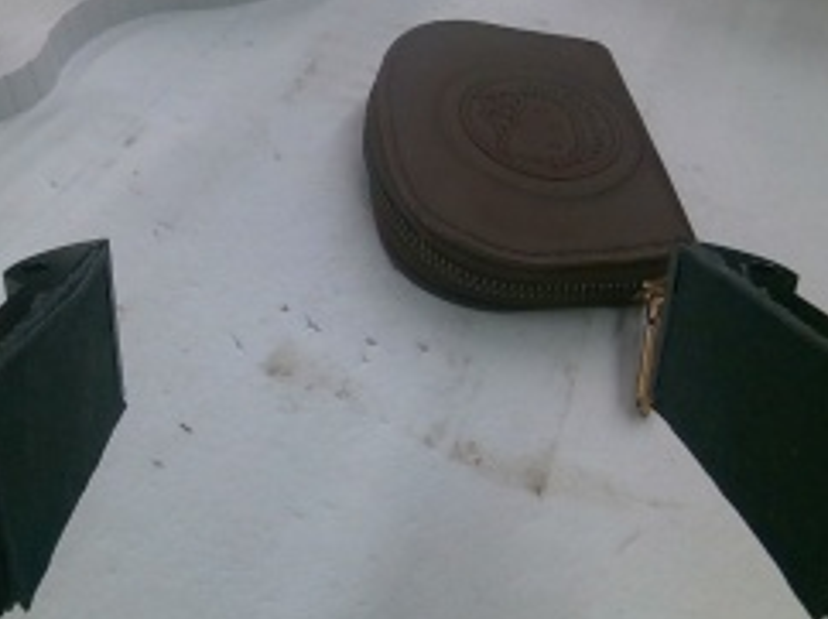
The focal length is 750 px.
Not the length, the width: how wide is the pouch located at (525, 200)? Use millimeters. 86 millimeters
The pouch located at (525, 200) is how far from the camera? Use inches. 8.0 inches
